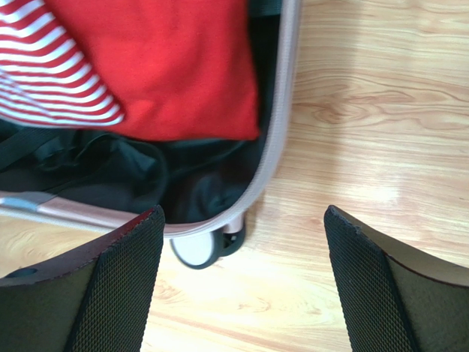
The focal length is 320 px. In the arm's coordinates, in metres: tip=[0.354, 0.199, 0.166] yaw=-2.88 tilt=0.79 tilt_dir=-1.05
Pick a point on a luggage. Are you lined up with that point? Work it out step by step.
Luggage: pixel (65, 177)
Spot straight below the gripper: (290, 168)
Gap right in the image ≈ -0.198 m
Gap up in the image ≈ -0.005 m
Image right, in the arm's axes = (cos(yaw), sin(yaw)) = (cos(-2.88), sin(-2.88)) = (-0.966, -0.259)
Image up, in the arm's axes = (-sin(yaw), cos(yaw)) = (0.259, -0.966)
Move = gap right · image right + gap up · image up = -0.198 · (-0.966, -0.259) + (-0.005) · (0.259, -0.966) = (0.190, 0.056) m
Target = tip + move = (0.354, 0.199) + (0.190, 0.056) = (0.544, 0.255) m
Length of the move = √(0.190² + 0.056²) = 0.198 m
Lined up (within 0.02 m)? 0.198 ≥ 0.02, so no
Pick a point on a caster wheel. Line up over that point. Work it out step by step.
Caster wheel: pixel (199, 250)
Spot straight below the gripper: (290, 168)
Gap right in the image ≈ -0.062 m
Gap up in the image ≈ -0.058 m
Image right, in the arm's axes = (cos(yaw), sin(yaw)) = (cos(-2.88), sin(-2.88)) = (-0.966, -0.259)
Image up, in the arm's axes = (-sin(yaw), cos(yaw)) = (0.259, -0.966)
Move = gap right · image right + gap up · image up = -0.062 · (-0.966, -0.259) + (-0.058) · (0.259, -0.966) = (0.045, 0.072) m
Target = tip + move = (0.354, 0.199) + (0.045, 0.072) = (0.399, 0.271) m
Length of the move = √(0.045² + 0.072²) = 0.085 m
Lined up to begin with (within 0.02 m)? 0.085 ≥ 0.02, so no
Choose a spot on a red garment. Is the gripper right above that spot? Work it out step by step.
Red garment: pixel (163, 40)
Spot straight below the gripper: (290, 168)
Gap right in the image ≈ -0.073 m
Gap up in the image ≈ 0.096 m
Image right, in the arm's axes = (cos(yaw), sin(yaw)) = (cos(-2.88), sin(-2.88)) = (-0.966, -0.259)
Image up, in the arm's axes = (-sin(yaw), cos(yaw)) = (0.259, -0.966)
Move = gap right · image right + gap up · image up = -0.073 · (-0.966, -0.259) + 0.096 · (0.259, -0.966) = (0.095, -0.074) m
Target = tip + move = (0.354, 0.199) + (0.095, -0.074) = (0.449, 0.125) m
Length of the move = √(0.095² + (-0.074)²) = 0.120 m
Lined up (within 0.02 m)? 0.120 ≥ 0.02, so no
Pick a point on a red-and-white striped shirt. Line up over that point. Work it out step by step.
Red-and-white striped shirt: pixel (32, 83)
Spot straight below the gripper: (290, 168)
Gap right in the image ≈ -0.190 m
Gap up in the image ≈ 0.074 m
Image right, in the arm's axes = (cos(yaw), sin(yaw)) = (cos(-2.88), sin(-2.88)) = (-0.966, -0.259)
Image up, in the arm's axes = (-sin(yaw), cos(yaw)) = (0.259, -0.966)
Move = gap right · image right + gap up · image up = -0.190 · (-0.966, -0.259) + 0.074 · (0.259, -0.966) = (0.203, -0.022) m
Target = tip + move = (0.354, 0.199) + (0.203, -0.022) = (0.557, 0.177) m
Length of the move = √(0.203² + (-0.022)²) = 0.204 m
Lined up to begin with (within 0.02 m)? 0.204 ≥ 0.02, so no
